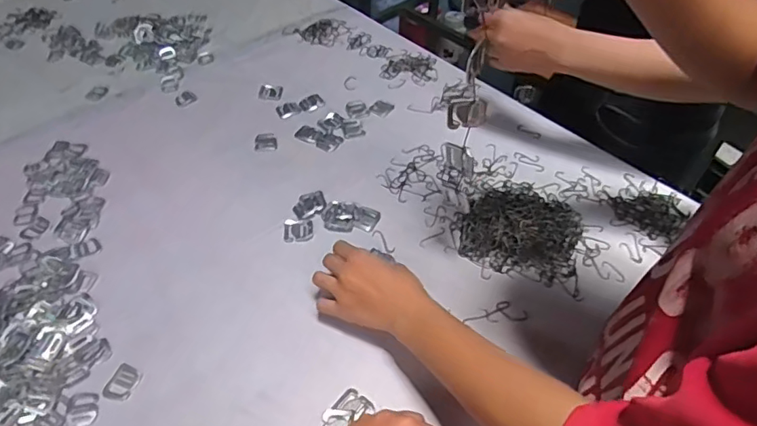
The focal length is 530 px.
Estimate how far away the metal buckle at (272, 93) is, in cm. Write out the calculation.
Edges: (258, 91), (282, 94)
Real size ≈ 3.7 cm
Size in pixels = sqrt((282 - 258)^2 + (94 - 91)^2) = 24 px
Depth = focal length * real size / size in pixels = 530 * 3.7 / 24 = 81.7 cm
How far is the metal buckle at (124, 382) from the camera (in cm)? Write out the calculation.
Edges: (133, 366), (111, 399)
Real size ≈ 3.8 cm
Size in pixels = sqrt((133 - 111)^2 + (399 - 366)^2) = 40 px
Depth = focal length * real size / size in pixels = 530 * 3.8 / 40 = 50.4 cm
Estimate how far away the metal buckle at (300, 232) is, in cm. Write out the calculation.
Edges: (283, 231), (313, 231)
Real size ≈ 3.7 cm
Size in pixels = 313 - 283 = 30 px
Depth = focal length * real size / size in pixels = 530 * 3.7 / 30 = 65.4 cm
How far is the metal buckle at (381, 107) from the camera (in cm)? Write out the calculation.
Edges: (369, 109), (394, 106)
Real size ≈ 3.9 cm
Size in pixels = sqrt((394 - 369)^2 + (109 - 106)^2) = 25 px
Depth = focal length * real size / size in pixels = 530 * 3.9 / 25 = 82.7 cm
